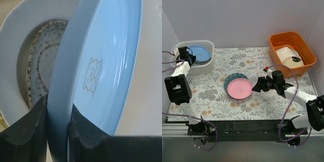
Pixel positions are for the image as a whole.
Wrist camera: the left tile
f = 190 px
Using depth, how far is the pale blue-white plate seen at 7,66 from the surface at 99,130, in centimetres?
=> 12.1 centimeters.
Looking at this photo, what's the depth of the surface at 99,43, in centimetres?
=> 20.7 centimeters.
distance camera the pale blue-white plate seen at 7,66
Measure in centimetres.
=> 17.2 centimeters.
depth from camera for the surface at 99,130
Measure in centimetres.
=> 8.7 centimeters.
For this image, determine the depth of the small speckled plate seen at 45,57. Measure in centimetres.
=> 21.7 centimeters.
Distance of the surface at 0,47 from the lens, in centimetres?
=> 16.5 centimeters.
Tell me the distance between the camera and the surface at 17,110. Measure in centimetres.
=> 18.3 centimeters.
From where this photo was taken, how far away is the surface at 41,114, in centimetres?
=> 10.4 centimeters.
